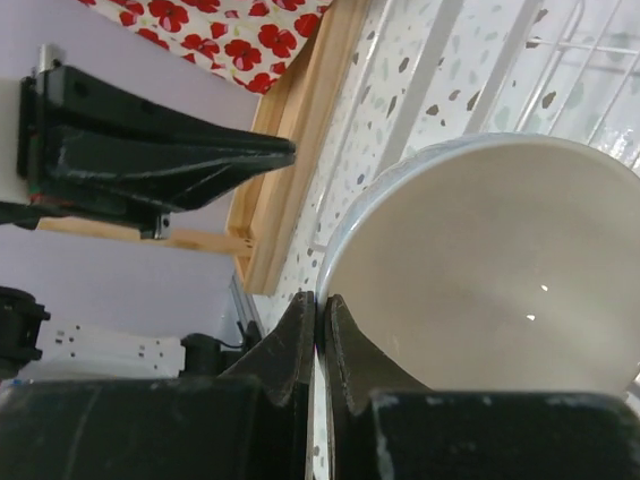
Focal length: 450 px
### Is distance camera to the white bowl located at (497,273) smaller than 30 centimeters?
Yes

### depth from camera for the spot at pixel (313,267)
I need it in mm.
619 millimeters

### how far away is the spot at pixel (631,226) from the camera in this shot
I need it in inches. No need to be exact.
6 inches

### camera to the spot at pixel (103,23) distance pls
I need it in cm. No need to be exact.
71 centimeters

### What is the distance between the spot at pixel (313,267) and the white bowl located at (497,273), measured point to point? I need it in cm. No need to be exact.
46 centimeters

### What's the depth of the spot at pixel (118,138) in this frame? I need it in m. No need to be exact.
0.22 meters

